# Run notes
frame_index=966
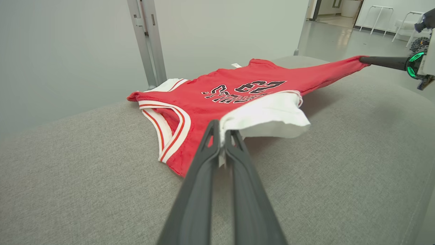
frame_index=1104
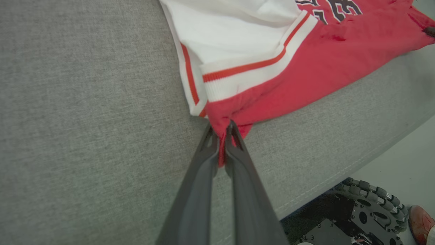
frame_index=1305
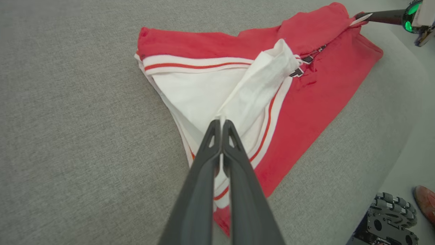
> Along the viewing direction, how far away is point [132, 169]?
approx. 5.7 in
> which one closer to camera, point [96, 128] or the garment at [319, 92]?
point [96, 128]
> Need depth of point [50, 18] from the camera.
approx. 7.3 in
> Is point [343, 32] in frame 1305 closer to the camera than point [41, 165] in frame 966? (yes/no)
no
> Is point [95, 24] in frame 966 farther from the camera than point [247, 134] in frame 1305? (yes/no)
yes
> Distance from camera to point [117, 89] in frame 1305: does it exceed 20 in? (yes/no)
no
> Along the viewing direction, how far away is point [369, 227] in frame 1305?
approx. 16.1 in
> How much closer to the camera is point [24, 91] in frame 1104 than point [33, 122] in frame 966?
17.7 in
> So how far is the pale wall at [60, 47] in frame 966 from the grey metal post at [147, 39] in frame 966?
approx. 10.6 in
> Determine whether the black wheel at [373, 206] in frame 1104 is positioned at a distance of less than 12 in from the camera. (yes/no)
no
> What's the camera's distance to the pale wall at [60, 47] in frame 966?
approx. 19.5 in
